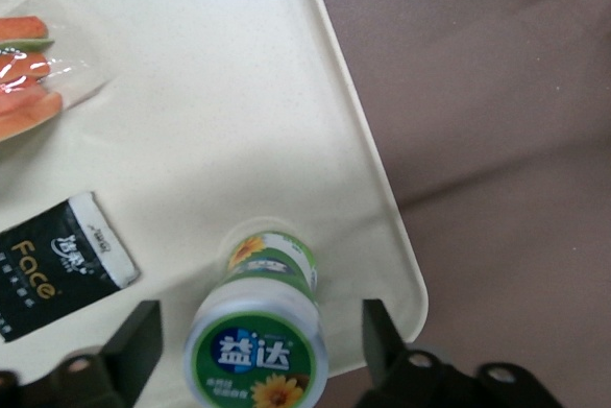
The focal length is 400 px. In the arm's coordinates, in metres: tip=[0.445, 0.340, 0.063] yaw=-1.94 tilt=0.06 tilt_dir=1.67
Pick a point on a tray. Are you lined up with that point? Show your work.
Tray: at (226, 130)
Where the gripper would land: (265, 308)
Error right in the image ~ -0.027 m
Error up in the image ~ 0.065 m
Image right, in the arm's axes = (cos(yaw), sin(yaw)) = (cos(-1.94), sin(-1.94)) = (-0.361, -0.933)
Image up, in the arm's axes = (-sin(yaw), cos(yaw)) = (0.933, -0.361)
Move = error right * image right + error up * image up = -0.027 * (-0.361, -0.933) + 0.065 * (0.933, -0.361) = (0.070, 0.002) m
New position = tip + move = (0.445, 0.340) + (0.070, 0.002) = (0.515, 0.342) m
Distance to move = sqrt(0.070**2 + 0.002**2) = 0.070 m
Lined up (within 0.02 m)? 0.070 >= 0.02, so no
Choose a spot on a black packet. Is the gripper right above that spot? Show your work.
Black packet: at (59, 261)
Where the gripper would land: (265, 308)
Error right in the image ~ -0.108 m
Error up in the image ~ 0.003 m
Image right, in the arm's axes = (cos(yaw), sin(yaw)) = (cos(-1.94), sin(-1.94)) = (-0.361, -0.933)
Image up, in the arm's axes = (-sin(yaw), cos(yaw)) = (0.933, -0.361)
Move = error right * image right + error up * image up = -0.108 * (-0.361, -0.933) + 0.003 * (0.933, -0.361) = (0.042, 0.100) m
New position = tip + move = (0.445, 0.340) + (0.042, 0.100) = (0.487, 0.440) m
Distance to move = sqrt(0.042**2 + 0.100**2) = 0.108 m
Lined up (within 0.02 m)? 0.108 >= 0.02, so no
